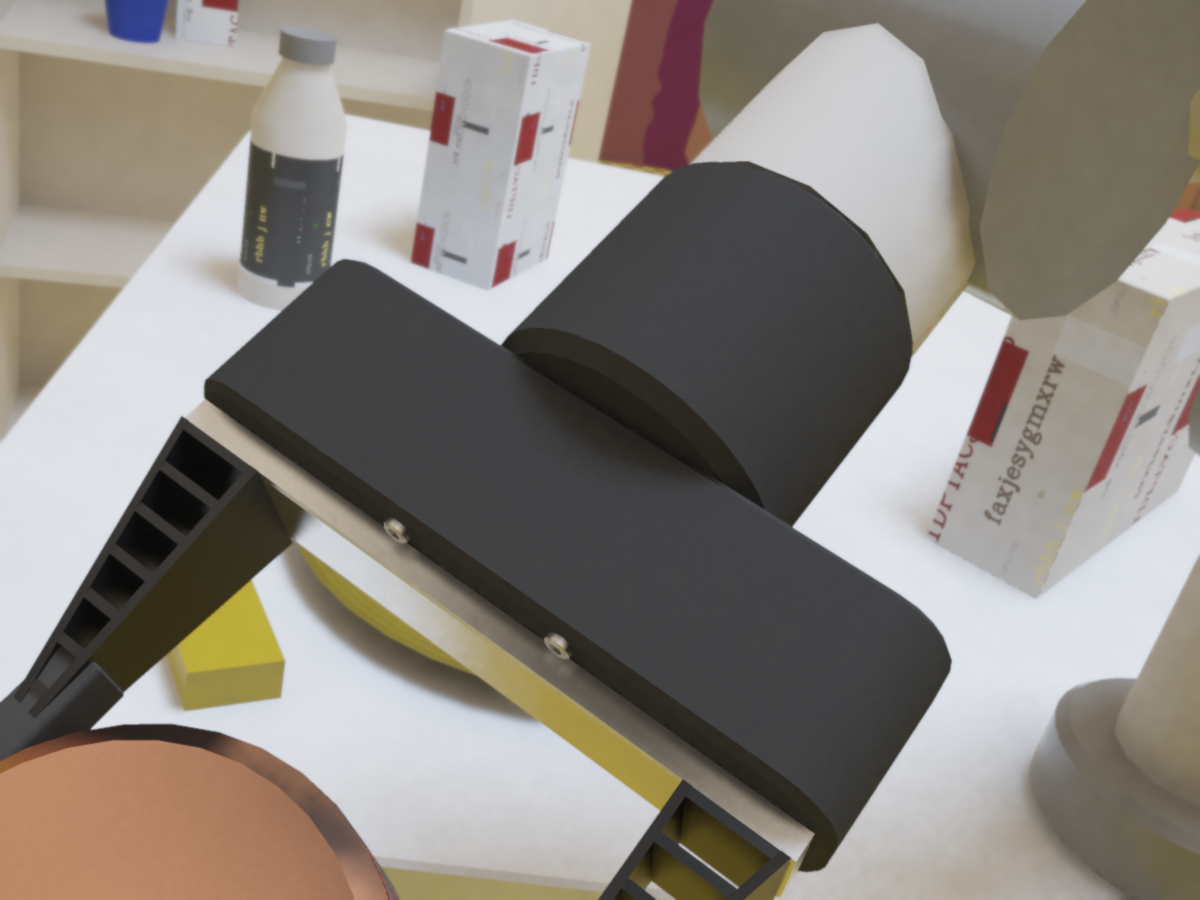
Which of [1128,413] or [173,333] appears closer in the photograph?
[1128,413]

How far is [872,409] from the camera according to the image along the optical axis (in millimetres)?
234

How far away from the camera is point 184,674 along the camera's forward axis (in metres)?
0.426

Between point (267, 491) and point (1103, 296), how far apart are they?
451mm

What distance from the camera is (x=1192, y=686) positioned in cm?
43.5

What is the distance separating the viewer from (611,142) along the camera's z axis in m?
3.810

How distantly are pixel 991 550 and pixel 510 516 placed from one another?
0.475 meters

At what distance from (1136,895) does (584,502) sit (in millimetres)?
335

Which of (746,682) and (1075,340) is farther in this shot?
(1075,340)

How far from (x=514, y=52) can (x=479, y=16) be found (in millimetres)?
601

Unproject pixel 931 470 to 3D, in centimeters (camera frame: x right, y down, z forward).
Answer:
(19.0, 1.2, 73.0)

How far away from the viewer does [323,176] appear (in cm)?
70.8

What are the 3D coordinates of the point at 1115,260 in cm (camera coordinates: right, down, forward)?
(11.3, -4.2, 27.9)

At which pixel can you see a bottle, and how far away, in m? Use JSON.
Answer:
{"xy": [293, 173], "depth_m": 0.699}

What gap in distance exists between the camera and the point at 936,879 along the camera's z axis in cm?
43.4

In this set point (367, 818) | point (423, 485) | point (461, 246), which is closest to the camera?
point (423, 485)

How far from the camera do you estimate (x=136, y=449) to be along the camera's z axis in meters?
0.571

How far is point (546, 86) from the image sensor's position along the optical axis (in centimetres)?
80.1
